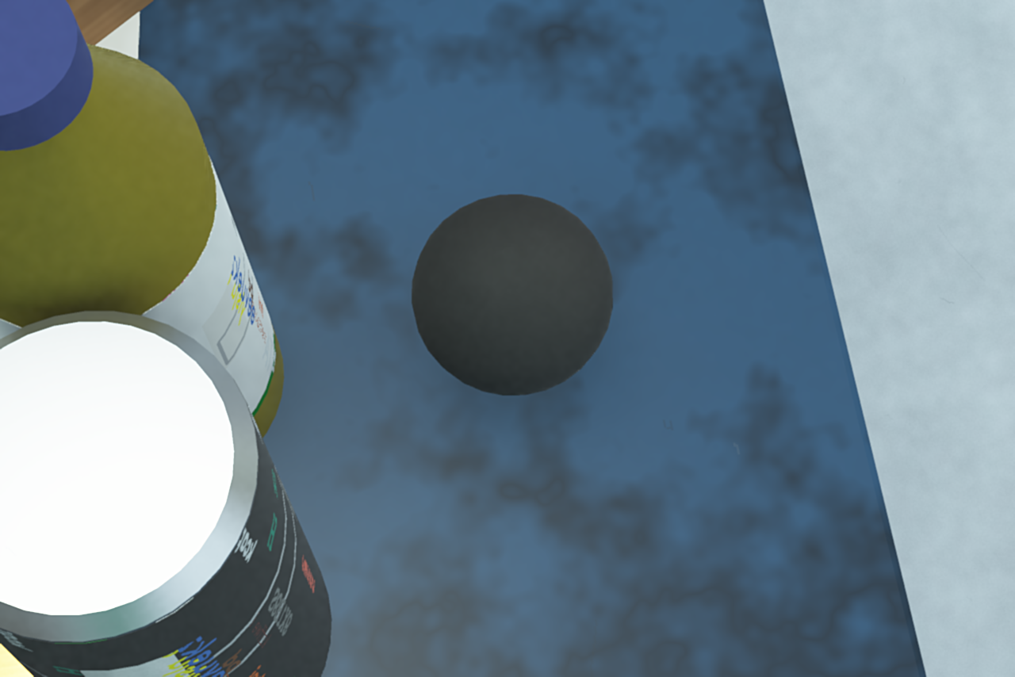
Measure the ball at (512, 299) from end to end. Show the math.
Actual size ≈ 4.7 cm
Edge pixels: (512, 194), (512, 395)
Size in the image = 395 − 194 = 201 px
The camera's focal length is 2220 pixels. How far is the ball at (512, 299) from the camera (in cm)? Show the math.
Distance from the camera = focal length × actual size / size in the image = 2220 × 4.7 / 201 = 51.9 cm
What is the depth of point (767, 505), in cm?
53.3
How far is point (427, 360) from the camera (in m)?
0.552
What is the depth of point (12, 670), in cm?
52.4
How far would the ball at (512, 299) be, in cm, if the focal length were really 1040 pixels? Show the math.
Distance from the camera = focal length × actual size / size in the image = 1040 × 4.7 / 201 = 24.3 cm
